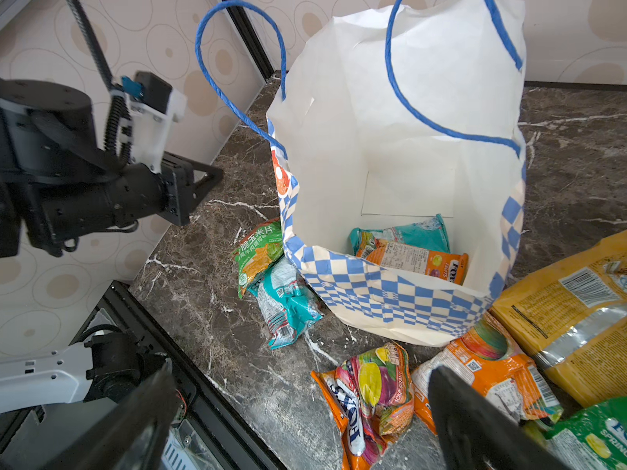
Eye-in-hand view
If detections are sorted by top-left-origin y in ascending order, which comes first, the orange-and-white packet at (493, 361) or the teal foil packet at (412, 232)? the teal foil packet
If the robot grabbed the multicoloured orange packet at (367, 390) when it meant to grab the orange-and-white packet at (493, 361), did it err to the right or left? left
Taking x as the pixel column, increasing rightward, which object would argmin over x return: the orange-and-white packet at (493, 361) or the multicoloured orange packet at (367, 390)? the multicoloured orange packet
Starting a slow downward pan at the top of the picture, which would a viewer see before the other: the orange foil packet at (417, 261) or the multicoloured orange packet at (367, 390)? the orange foil packet
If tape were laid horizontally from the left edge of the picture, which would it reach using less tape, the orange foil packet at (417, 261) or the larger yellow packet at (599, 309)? the orange foil packet
